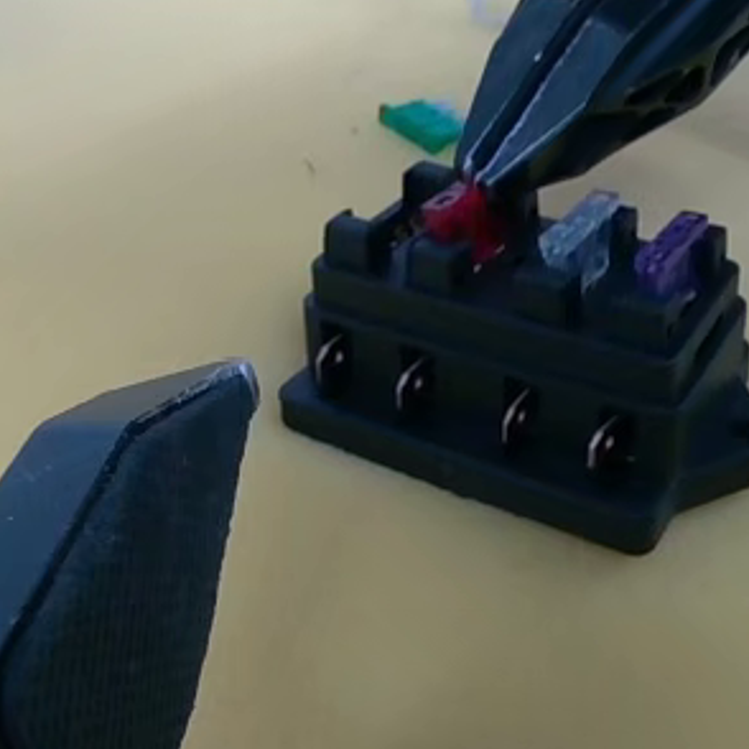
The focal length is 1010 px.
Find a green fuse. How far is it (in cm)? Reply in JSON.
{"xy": [431, 126], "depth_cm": 22.8}
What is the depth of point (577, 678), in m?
0.13
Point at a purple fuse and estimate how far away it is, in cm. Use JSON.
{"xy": [663, 266], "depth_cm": 14.4}
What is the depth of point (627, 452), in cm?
14.6
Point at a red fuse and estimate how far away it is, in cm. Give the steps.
Location: (459, 215)
Endpoints: (441, 193), (489, 259)
Apparent size = √((489 − 441)² + (259 − 193)²) = 82 px
Real size ≈ 1.2 cm
Distance = focal length × real size ÷ apparent size = 1010 × 1.2 ÷ 82 = 14.8 cm
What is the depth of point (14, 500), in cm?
6.9
